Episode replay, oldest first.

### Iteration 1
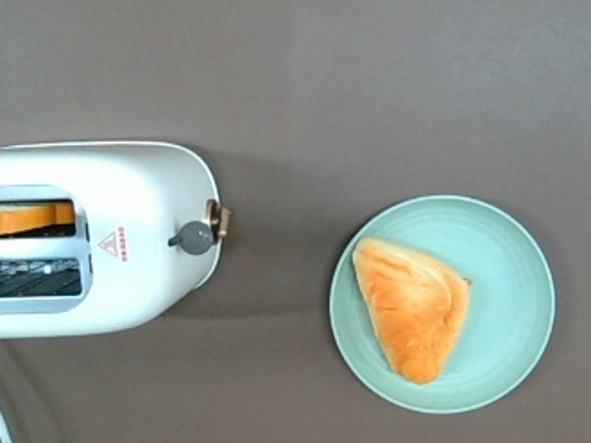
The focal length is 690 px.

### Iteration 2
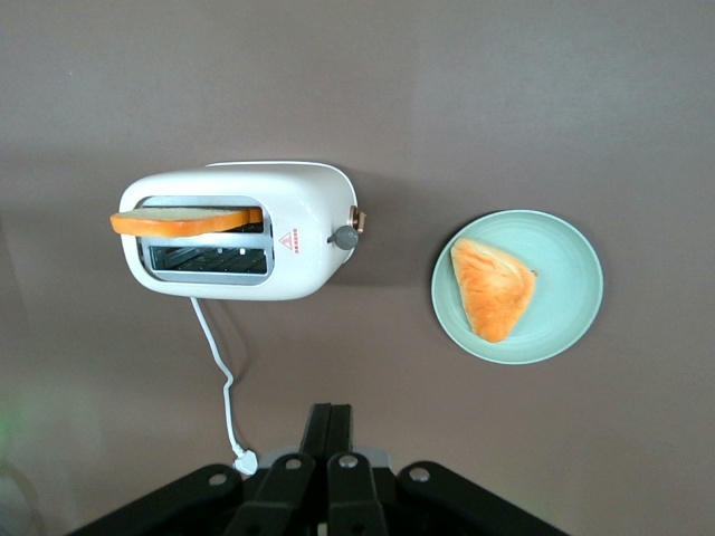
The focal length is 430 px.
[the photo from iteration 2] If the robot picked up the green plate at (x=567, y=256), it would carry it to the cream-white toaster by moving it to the left in the frame.
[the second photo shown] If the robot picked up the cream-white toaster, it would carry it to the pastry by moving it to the right in the frame.
